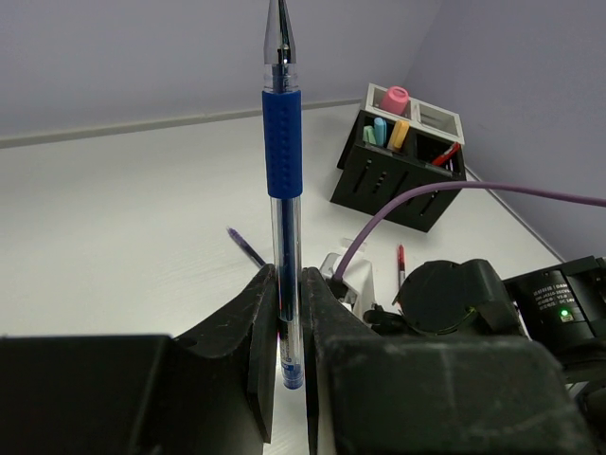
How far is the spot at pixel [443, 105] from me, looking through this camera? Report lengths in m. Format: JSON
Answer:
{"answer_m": 0.905}
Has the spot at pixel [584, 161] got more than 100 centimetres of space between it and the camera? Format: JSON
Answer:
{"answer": false}
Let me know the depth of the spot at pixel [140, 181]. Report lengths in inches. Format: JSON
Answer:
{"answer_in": 22.4}
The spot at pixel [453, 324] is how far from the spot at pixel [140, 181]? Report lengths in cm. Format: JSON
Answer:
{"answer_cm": 49.9}
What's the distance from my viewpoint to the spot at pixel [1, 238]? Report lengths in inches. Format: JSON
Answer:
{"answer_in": 17.9}
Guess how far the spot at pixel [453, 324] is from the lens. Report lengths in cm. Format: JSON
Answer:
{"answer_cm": 24.8}
